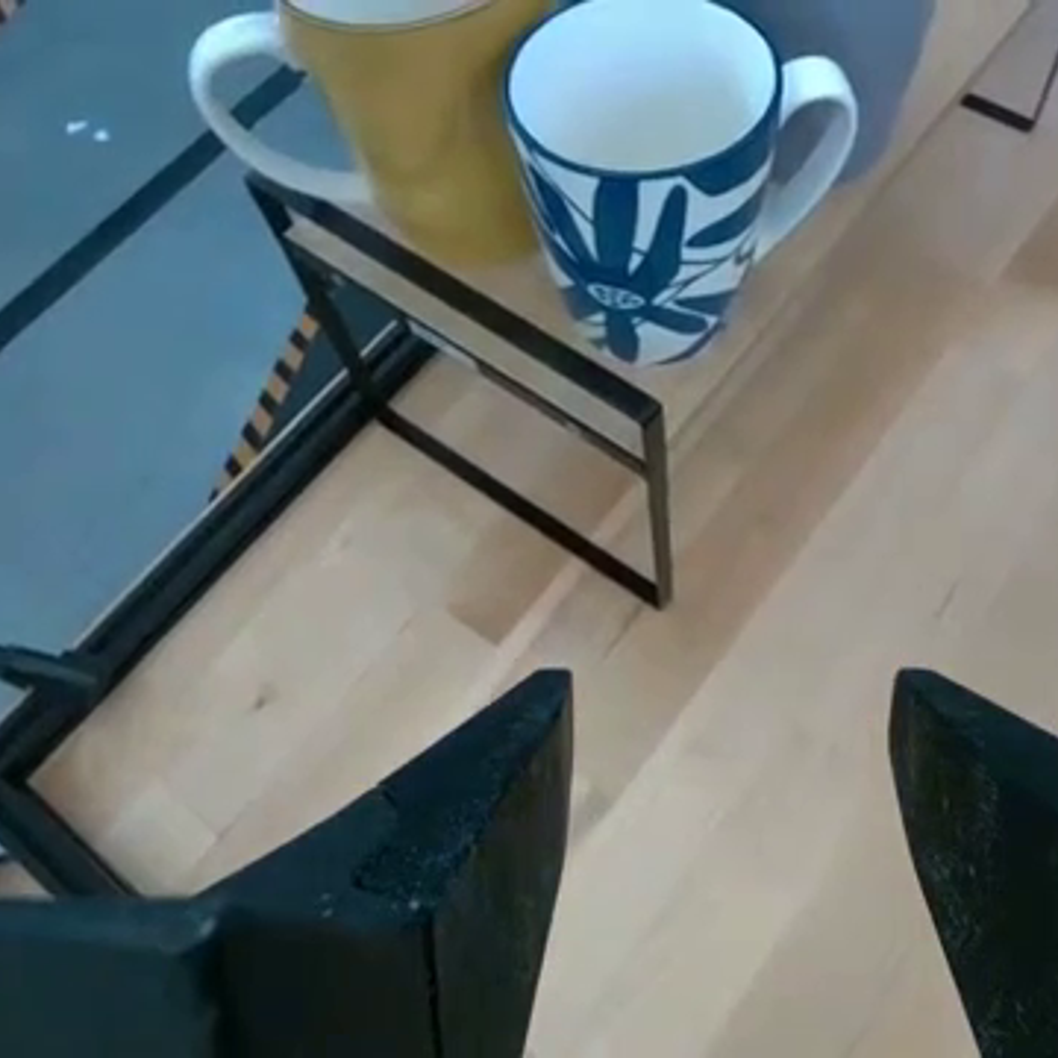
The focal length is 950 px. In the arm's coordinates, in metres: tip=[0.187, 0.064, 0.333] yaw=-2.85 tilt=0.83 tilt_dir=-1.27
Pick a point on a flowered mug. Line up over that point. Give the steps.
Flowered mug: pixel (653, 92)
Spot straight below the gripper: (674, 950)
Error right in the picture ≈ -0.008 m
Error up in the picture ≈ 0.216 m
Picture right, in the arm's axes = (cos(yaw), sin(yaw)) = (cos(-2.85), sin(-2.85)) = (-0.958, -0.287)
Picture up, in the arm's axes = (-sin(yaw), cos(yaw)) = (0.287, -0.958)
Move = error right × picture right + error up × picture up = -0.008 × (-0.958, -0.287) + 0.216 × (0.287, -0.958) = (0.070, -0.205) m
Target = tip + move = (0.187, 0.064) + (0.070, -0.205) = (0.257, -0.141) m
Length of the move = √(0.070² + (-0.205)²) = 0.217 m
Lined up before moving (within 0.02 m)? 0.217 ≥ 0.02, so no
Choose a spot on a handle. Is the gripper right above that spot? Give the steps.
Handle: pixel (301, 177)
Spot straight below the gripper: (674, 950)
Error right in the picture ≈ -0.143 m
Error up in the picture ≈ 0.257 m
Picture right, in the arm's axes = (cos(yaw), sin(yaw)) = (cos(-2.85), sin(-2.85)) = (-0.958, -0.287)
Picture up, in the arm's axes = (-sin(yaw), cos(yaw)) = (0.287, -0.958)
Move = error right × picture right + error up × picture up = -0.143 × (-0.958, -0.287) + 0.257 × (0.287, -0.958) = (0.211, -0.205) m
Target = tip + move = (0.187, 0.064) + (0.211, -0.205) = (0.398, -0.141) m
Length of the move = √(0.211² + (-0.205)²) = 0.294 m
Lined up (within 0.02 m)? 0.294 ≥ 0.02, so no
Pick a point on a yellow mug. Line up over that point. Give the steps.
Yellow mug: pixel (401, 57)
Spot straight below the gripper: (674, 950)
Error right in the picture ≈ -0.089 m
Error up in the picture ≈ 0.241 m
Picture right, in the arm's axes = (cos(yaw), sin(yaw)) = (cos(-2.85), sin(-2.85)) = (-0.958, -0.287)
Picture up, in the arm's axes = (-sin(yaw), cos(yaw)) = (0.287, -0.958)
Move = error right × picture right + error up × picture up = -0.089 × (-0.958, -0.287) + 0.241 × (0.287, -0.958) = (0.154, -0.205) m
Target = tip + move = (0.187, 0.064) + (0.154, -0.205) = (0.341, -0.141) m
Length of the move = √(0.154² + (-0.205)²) = 0.256 m
Lined up before moving (within 0.02 m)? 0.256 ≥ 0.02, so no
